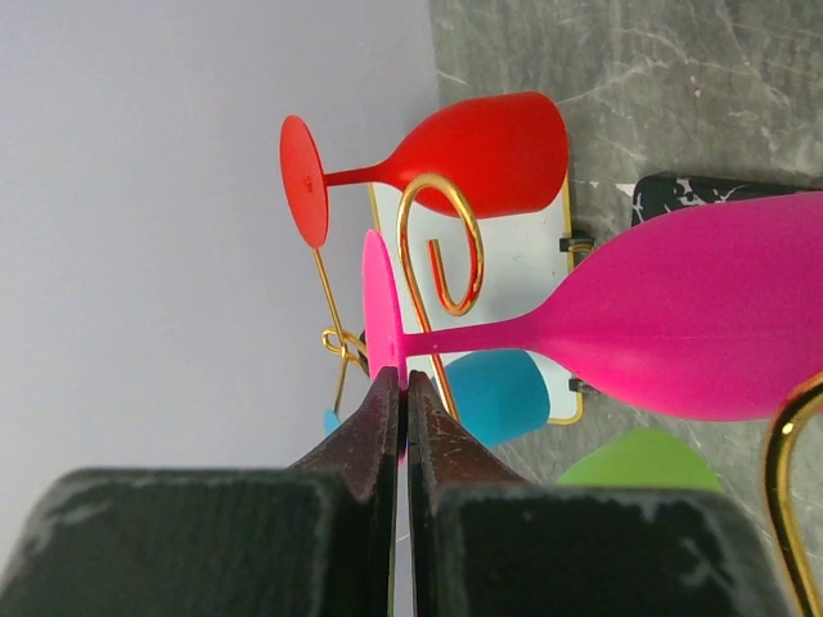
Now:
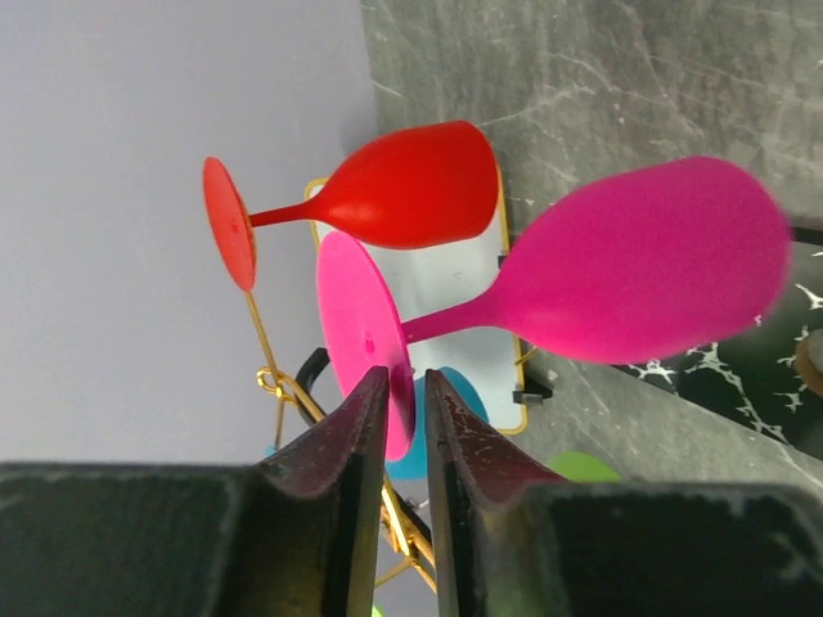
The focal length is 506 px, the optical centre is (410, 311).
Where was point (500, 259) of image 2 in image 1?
[562, 242]
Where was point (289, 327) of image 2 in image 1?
[346, 310]
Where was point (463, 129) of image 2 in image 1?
[532, 99]
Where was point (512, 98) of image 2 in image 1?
[580, 78]
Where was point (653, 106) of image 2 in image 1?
[734, 75]
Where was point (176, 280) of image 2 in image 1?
[242, 258]
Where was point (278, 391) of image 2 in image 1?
[342, 350]
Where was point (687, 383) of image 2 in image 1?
hidden
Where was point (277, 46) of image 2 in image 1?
[346, 34]
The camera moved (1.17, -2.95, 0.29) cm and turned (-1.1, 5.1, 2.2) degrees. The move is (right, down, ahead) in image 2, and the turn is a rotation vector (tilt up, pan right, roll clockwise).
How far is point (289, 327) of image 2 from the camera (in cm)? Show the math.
In image 1: (346, 310)
Lens distortion: small
Corrected for the turn = (346, 310) rotated by (1.1, -5.1, -2.2) degrees = (299, 304)
Disparity in y = 304 - 327 = -23 px
Pixels from centre = 304 - 311 = -7 px
Depth = (focal length * move down - pixels from centre * move ahead) / disparity = (506 * (-2.95) - (-7) * 0.29) / (-23) = (-1492.7 - (-2.03)) / (-23) = -1490.67 / (-23) = 64.8 cm
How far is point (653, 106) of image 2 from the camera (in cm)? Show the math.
In image 1: (734, 75)
Lens distortion: small
Corrected for the turn = (734, 75) rotated by (1.1, -5.1, -2.2) degrees = (667, 64)
Disparity in y = 64 - 106 = -42 px
Pixels from centre = 64 - 311 = -247 px
Depth = (focal length * move down - pixels from centre * move ahead) / disparity = (506 * (-2.95) - (-247) * 0.29) / (-42) = (-1492.7 - (-71.63)) / (-42) = -1421.07 / (-42) = 33.8 cm
